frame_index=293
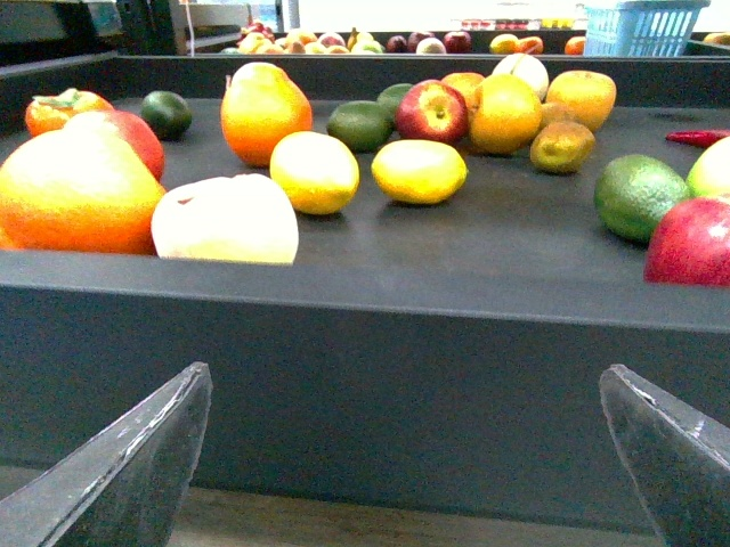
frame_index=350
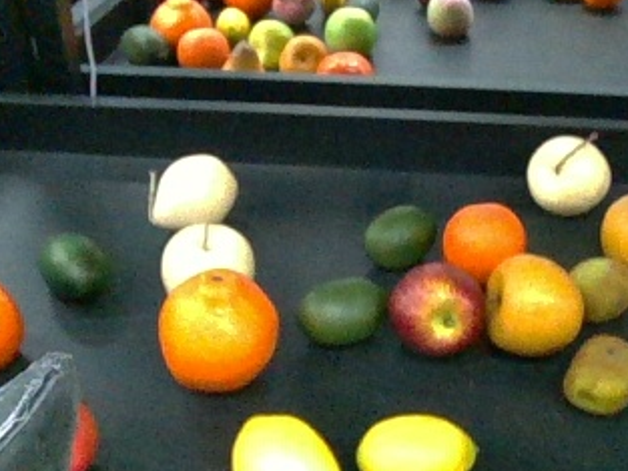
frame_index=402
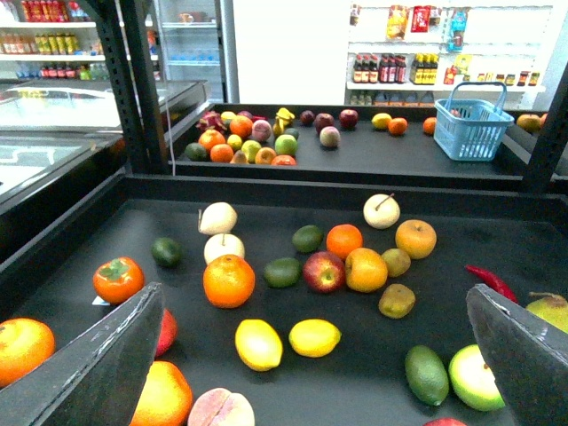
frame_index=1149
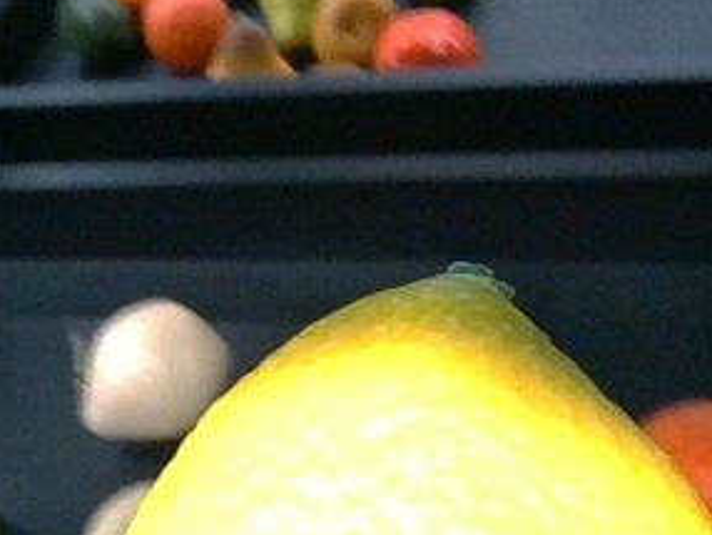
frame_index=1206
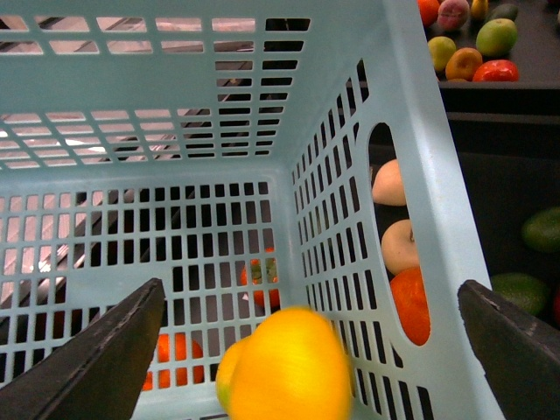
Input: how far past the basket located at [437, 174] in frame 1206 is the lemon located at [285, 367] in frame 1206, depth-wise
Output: 2.2 inches
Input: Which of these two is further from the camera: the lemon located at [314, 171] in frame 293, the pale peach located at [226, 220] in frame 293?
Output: the lemon
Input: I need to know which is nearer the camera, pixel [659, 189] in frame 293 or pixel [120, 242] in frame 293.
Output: pixel [120, 242] in frame 293
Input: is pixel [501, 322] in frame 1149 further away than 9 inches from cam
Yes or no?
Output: no
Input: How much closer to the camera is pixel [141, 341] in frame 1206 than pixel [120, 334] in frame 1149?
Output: 19.4 inches
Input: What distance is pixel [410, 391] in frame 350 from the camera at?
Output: 25.8 inches
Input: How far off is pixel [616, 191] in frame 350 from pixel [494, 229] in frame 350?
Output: 10.4 inches
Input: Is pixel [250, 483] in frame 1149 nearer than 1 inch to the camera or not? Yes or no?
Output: no
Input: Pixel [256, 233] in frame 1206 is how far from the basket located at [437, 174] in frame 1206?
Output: 11.2 inches
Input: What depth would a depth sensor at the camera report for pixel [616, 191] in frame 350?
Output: 36.4 inches
